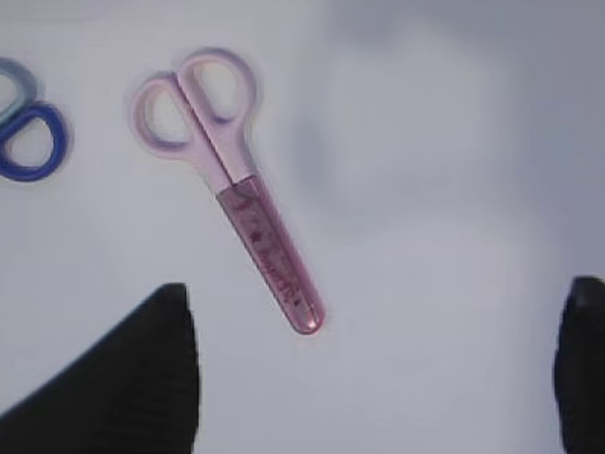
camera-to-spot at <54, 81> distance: 32.3 centimeters.
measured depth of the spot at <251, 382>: 33.2 centimeters.
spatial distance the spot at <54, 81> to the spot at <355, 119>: 12.8 centimeters.
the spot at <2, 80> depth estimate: 32.7 centimeters.
